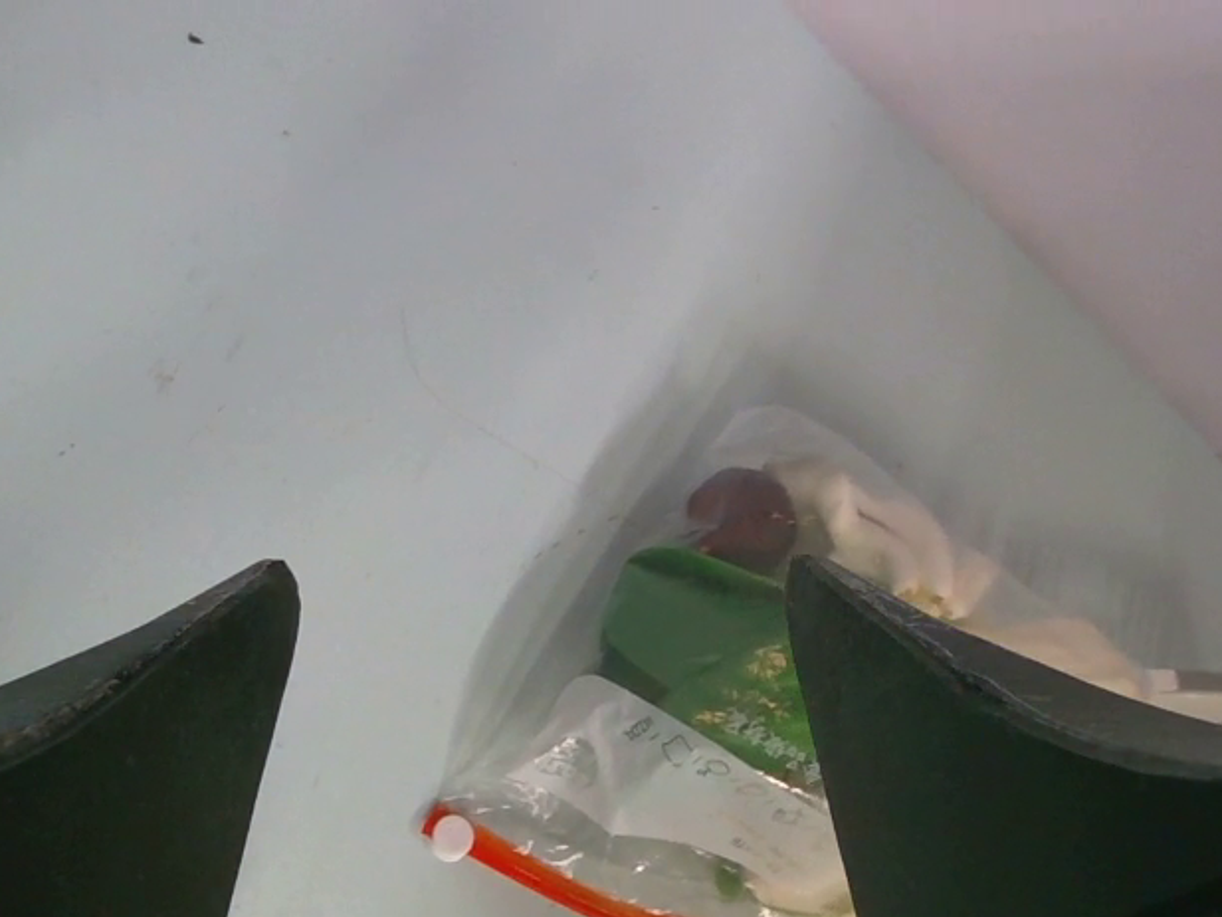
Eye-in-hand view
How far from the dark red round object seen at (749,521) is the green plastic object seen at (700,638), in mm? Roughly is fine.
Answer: Around 64mm
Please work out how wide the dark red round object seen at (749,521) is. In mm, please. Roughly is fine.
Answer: Around 47mm
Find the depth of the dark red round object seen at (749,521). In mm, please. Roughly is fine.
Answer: Around 380mm
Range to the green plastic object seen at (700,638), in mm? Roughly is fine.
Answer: Around 345mm
